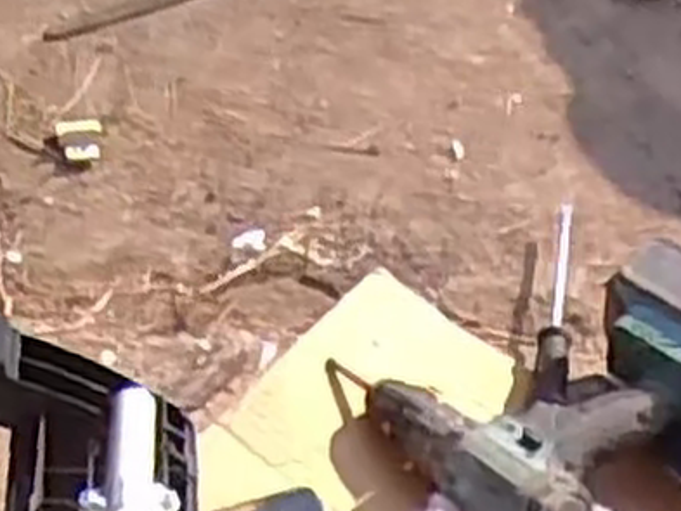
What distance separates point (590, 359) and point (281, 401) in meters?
0.241

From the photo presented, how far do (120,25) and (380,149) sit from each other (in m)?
0.273

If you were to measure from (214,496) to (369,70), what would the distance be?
47.1cm

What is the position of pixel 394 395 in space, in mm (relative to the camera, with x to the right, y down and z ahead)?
(34, 91, 883)

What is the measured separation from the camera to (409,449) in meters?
0.863

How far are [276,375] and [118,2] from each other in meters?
0.471

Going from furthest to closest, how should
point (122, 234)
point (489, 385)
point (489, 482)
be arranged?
point (122, 234)
point (489, 385)
point (489, 482)

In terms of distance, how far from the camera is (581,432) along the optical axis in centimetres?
85.7

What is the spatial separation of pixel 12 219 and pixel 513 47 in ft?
1.530

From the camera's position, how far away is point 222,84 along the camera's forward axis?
1171 millimetres

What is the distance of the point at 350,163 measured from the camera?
110.6 cm

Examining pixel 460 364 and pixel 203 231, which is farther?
pixel 203 231

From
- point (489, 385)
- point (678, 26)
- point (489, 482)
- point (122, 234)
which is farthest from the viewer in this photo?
point (678, 26)

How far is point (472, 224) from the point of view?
42.64 inches

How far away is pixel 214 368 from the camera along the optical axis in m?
0.952

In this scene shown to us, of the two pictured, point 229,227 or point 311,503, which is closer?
point 311,503

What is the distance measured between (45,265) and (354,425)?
0.278m

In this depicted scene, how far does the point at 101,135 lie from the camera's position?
1.105 m

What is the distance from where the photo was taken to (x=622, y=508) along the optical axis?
84.1 cm

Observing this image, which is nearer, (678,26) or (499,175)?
(499,175)

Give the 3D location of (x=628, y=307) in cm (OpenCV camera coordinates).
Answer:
(18.7, 3.4, 90.0)

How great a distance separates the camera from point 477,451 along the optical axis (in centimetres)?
83.9

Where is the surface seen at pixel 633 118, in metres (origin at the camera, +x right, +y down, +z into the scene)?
(0.249, -0.116, 1.179)
